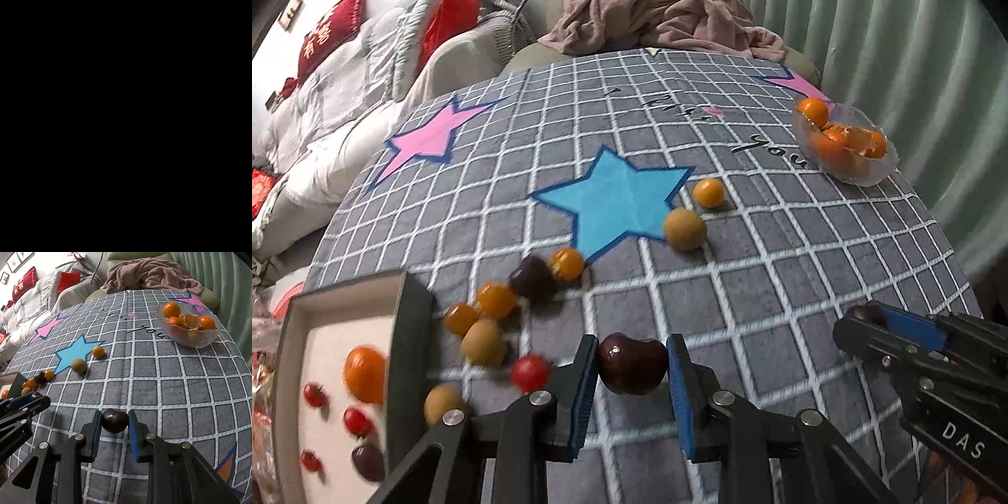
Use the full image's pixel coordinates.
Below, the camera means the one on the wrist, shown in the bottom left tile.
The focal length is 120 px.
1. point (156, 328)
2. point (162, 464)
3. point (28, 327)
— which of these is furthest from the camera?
point (28, 327)

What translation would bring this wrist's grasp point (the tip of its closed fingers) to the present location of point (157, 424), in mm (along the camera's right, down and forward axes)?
(50, 11, 4)

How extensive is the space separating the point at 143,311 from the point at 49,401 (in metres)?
0.308

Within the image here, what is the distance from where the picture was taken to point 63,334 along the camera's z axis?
307 millimetres

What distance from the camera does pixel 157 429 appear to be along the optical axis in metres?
0.128

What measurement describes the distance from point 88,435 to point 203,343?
200mm

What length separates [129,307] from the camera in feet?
1.042

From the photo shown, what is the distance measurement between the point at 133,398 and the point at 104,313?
29.5cm

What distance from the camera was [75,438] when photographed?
2.60 inches

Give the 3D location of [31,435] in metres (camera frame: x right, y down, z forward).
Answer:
(-0.090, 0.054, 0.077)

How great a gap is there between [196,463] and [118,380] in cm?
14.6

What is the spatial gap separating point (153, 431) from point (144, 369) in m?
0.091

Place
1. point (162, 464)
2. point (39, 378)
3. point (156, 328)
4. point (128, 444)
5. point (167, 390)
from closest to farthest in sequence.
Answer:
point (162, 464)
point (128, 444)
point (167, 390)
point (39, 378)
point (156, 328)

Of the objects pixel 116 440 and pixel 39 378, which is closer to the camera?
pixel 116 440

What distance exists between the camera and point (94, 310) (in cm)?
36.5

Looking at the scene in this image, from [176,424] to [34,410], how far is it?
17.6 centimetres

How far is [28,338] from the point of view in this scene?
1.341 feet

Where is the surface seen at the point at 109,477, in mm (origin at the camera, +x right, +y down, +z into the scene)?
(-16, 113, 100)

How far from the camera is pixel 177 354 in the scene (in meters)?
0.185

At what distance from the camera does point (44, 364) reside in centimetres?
24.5

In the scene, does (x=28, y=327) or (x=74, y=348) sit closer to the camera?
(x=74, y=348)

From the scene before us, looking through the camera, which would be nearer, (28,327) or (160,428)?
(160,428)

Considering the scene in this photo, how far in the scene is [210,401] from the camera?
0.430 ft

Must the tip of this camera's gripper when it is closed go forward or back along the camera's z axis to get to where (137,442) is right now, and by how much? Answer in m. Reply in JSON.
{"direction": "back", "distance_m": 0.057}

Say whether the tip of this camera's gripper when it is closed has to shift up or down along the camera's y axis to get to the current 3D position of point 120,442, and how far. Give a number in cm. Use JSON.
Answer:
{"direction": "down", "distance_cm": 3.1}

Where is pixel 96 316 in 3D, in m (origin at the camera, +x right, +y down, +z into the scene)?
(-0.086, -0.192, 0.327)

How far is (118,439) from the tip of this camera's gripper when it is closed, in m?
0.029
